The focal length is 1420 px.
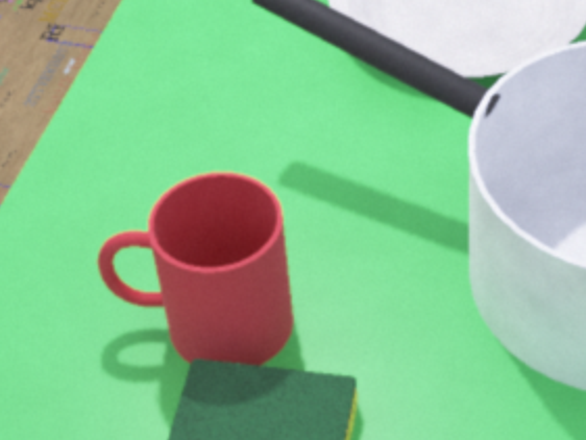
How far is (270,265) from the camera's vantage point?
2.720 feet

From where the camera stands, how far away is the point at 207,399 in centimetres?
83.8

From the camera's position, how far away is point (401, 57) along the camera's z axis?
88.1 centimetres

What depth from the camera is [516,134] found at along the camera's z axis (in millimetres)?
920

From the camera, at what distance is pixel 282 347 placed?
890 millimetres

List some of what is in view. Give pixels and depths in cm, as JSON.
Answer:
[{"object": "sponge", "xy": [263, 424], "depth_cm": 82.3}]

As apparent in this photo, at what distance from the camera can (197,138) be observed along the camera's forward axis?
1.023 meters

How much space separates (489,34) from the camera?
107.3cm

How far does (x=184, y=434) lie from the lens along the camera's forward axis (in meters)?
0.823
